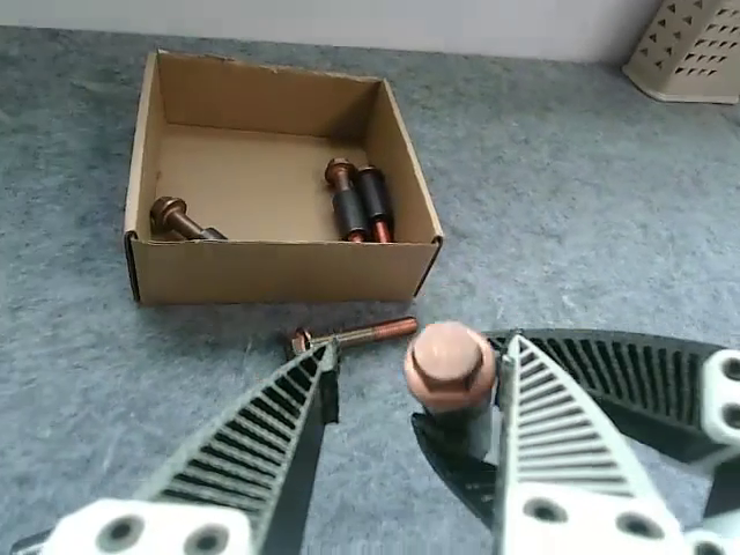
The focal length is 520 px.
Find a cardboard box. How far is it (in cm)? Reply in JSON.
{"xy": [279, 269], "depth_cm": 25.9}
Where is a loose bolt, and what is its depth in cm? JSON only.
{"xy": [353, 335], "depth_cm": 27.0}
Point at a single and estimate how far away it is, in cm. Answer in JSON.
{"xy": [179, 219], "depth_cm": 28.0}
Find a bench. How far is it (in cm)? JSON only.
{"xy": [601, 231], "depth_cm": 39.1}
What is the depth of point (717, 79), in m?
0.53
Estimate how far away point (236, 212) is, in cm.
31.3
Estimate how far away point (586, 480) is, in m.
0.08
